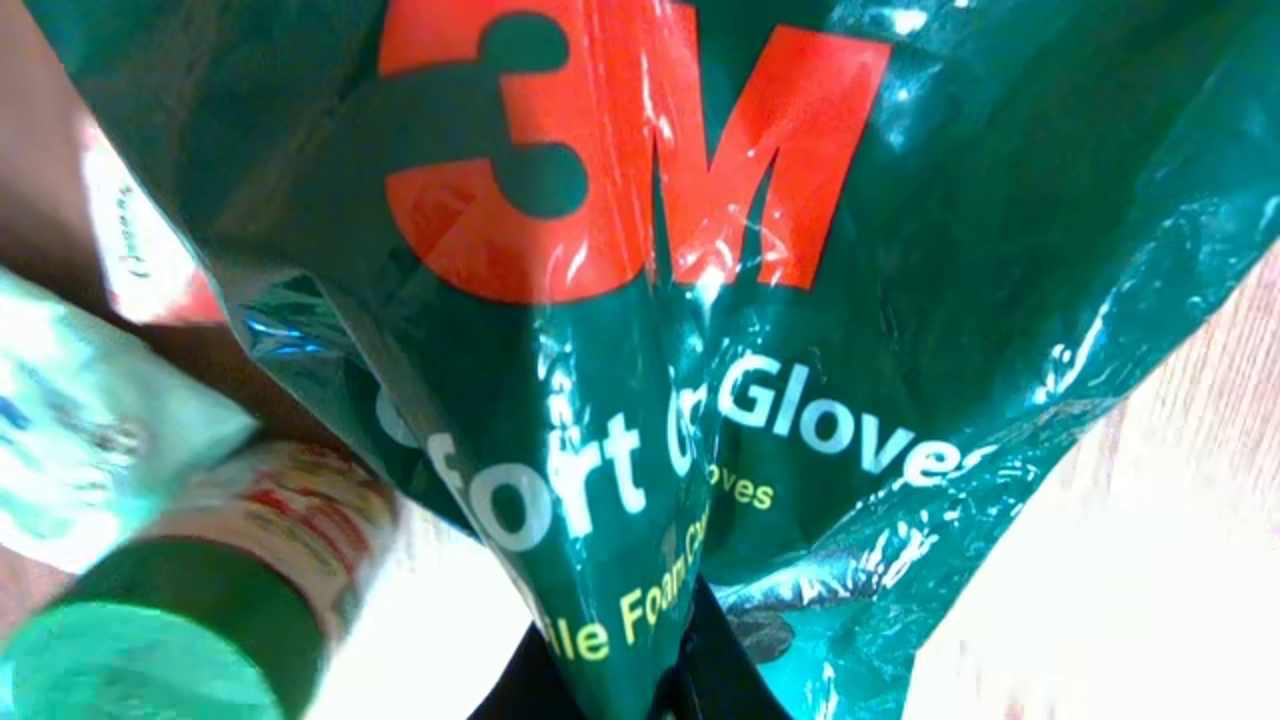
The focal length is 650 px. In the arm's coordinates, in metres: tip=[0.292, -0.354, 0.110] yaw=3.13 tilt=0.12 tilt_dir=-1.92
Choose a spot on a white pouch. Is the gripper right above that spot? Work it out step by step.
White pouch: pixel (83, 441)
Spot straight below the gripper: (621, 352)
Offset right in the picture ≈ -0.161 m
Offset up in the picture ≈ -0.021 m
Picture right, in the arm's axes = (cos(yaw), sin(yaw)) = (cos(3.13), sin(3.13)) = (-1.000, 0.012)
Picture up, in the arm's axes = (-sin(yaw), cos(yaw)) = (-0.012, -1.000)
Move = offset right × picture right + offset up × picture up = -0.161 × (-1.000, 0.012) + (-0.021) × (-0.012, -1.000) = (0.161, 0.019) m
Goal = tip + move = (0.292, -0.354) + (0.161, 0.019) = (0.453, -0.335) m
Distance to move = √(0.161² + 0.019²) = 0.162 m
Lined up (within 0.02 m)? 0.162 ≥ 0.02, so no
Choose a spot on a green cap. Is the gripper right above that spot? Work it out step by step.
Green cap: pixel (181, 599)
Spot straight below the gripper: (621, 352)
Offset right in the picture ≈ -0.104 m
Offset up in the picture ≈ -0.038 m
Picture right, in the arm's axes = (cos(yaw), sin(yaw)) = (cos(3.13), sin(3.13)) = (-1.000, 0.012)
Picture up, in the arm's axes = (-sin(yaw), cos(yaw)) = (-0.012, -1.000)
Move = offset right × picture right + offset up × picture up = -0.104 × (-1.000, 0.012) + (-0.038) × (-0.012, -1.000) = (0.104, 0.037) m
Goal = tip + move = (0.292, -0.354) + (0.104, 0.037) = (0.396, -0.317) m
Distance to move = √(0.104² + 0.037²) = 0.110 m
Lined up (within 0.02 m)? 0.110 ≥ 0.02, so no
